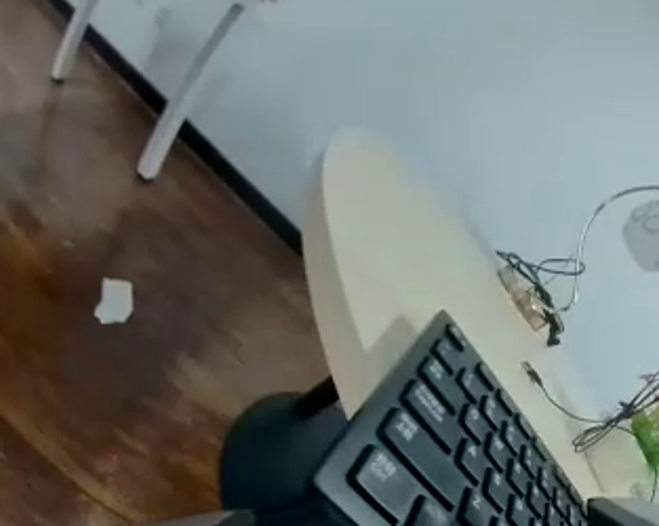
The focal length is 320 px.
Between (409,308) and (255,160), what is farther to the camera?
(255,160)

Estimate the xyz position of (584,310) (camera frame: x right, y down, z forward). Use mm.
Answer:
(1115, 154, 1109)

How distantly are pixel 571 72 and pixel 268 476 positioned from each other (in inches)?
64.11

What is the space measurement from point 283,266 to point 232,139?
2.032 ft

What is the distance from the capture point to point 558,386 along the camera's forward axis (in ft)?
1.318

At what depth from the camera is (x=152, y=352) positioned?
2.730 feet

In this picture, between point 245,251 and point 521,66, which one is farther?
point 245,251

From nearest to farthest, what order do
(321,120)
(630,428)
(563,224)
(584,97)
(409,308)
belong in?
(409,308) < (630,428) < (584,97) < (563,224) < (321,120)

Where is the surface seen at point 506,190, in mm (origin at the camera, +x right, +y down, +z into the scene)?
(653, -313, 1122)

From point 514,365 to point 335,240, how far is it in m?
0.252

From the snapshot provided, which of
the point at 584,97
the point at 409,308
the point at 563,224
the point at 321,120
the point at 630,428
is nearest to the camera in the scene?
the point at 409,308

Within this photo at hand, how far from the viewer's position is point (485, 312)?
0.342 m

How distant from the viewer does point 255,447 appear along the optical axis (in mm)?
798

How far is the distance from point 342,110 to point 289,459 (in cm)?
126.0

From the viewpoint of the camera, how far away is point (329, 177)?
0.883ft

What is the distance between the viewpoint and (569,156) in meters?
0.989

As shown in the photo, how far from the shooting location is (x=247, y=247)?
1.389 m

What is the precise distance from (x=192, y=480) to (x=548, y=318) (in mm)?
892

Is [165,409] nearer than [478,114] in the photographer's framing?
Yes

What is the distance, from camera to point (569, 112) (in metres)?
0.943

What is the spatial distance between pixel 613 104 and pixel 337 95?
1.028m

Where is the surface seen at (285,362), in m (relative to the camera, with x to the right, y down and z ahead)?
(-0.163, 0.337, 1.091)

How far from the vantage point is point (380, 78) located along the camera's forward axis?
118.7 cm
